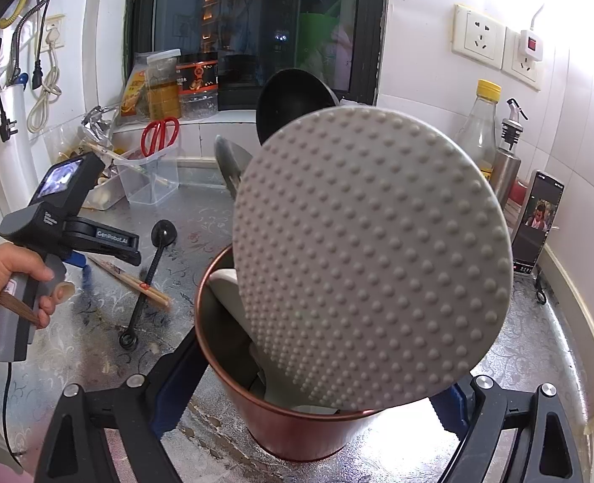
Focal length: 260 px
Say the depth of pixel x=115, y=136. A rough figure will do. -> 443 mm
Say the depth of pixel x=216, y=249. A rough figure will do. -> 314 mm
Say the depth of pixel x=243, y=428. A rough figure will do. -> 151 mm
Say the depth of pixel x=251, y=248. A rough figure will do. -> 66 mm
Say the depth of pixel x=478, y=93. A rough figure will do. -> 215 mm
